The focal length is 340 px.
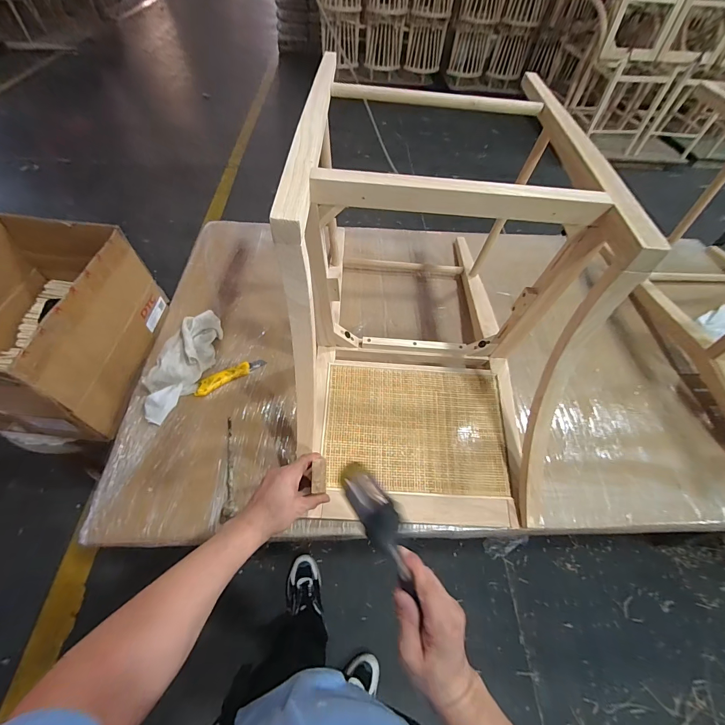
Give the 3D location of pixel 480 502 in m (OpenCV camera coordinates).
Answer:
(0.240, 0.284, 0.699)

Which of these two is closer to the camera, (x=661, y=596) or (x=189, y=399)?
(x=189, y=399)

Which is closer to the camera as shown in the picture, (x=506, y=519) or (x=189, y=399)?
(x=506, y=519)

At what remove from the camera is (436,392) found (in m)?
0.781

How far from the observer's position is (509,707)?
3.650ft

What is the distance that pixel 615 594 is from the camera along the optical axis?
1252 mm

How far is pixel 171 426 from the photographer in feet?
2.471

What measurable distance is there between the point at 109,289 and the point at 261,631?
1.172m

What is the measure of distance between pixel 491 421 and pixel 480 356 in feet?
0.523

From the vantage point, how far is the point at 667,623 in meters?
1.215

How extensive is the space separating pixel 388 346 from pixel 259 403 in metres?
0.334

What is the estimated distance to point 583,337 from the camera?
581 millimetres

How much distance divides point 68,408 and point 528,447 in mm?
885

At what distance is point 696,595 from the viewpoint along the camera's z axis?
129.4 cm

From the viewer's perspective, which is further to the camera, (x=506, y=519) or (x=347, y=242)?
(x=347, y=242)

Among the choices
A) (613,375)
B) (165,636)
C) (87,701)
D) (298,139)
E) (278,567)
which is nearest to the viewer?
(87,701)

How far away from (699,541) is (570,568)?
21.17 inches

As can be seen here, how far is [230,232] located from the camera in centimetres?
116.6

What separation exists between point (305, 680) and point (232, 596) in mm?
937

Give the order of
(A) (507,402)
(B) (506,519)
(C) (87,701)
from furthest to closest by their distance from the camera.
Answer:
(A) (507,402) > (B) (506,519) > (C) (87,701)

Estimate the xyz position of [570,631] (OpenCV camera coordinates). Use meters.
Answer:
(0.699, 0.905, 1.157)

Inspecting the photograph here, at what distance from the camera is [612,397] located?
0.885 metres

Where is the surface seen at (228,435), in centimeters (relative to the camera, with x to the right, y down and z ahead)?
(-29.5, 15.9, 75.5)
